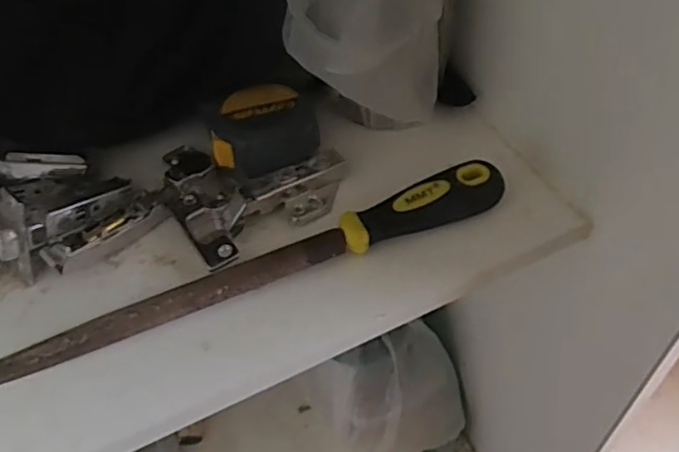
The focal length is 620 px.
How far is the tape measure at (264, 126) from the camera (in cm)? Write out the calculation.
Edges: (210, 133), (320, 133)
Actual size ≈ 7.4 cm
Apparent size = 320 − 210 = 110 px
Distance = focal length × actual size ÷ apparent size = 620 × 7.4 ÷ 110 = 41.7 cm
